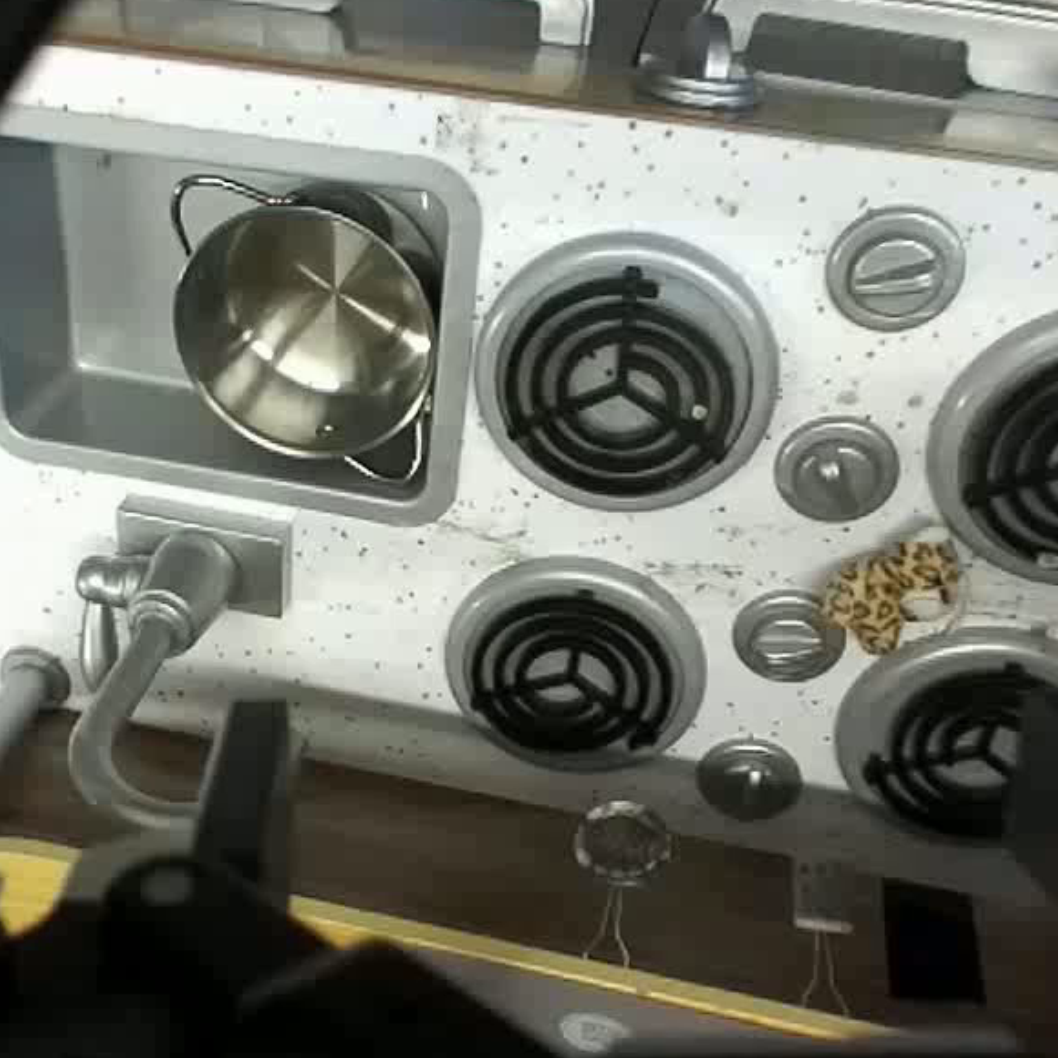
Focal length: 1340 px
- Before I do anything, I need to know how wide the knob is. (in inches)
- 2.1 inches.
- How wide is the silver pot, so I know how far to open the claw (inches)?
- 5.2 inches.
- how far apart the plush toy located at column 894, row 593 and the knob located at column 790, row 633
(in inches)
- 2.4 inches.
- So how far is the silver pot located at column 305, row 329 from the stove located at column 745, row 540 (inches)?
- 9.2 inches.
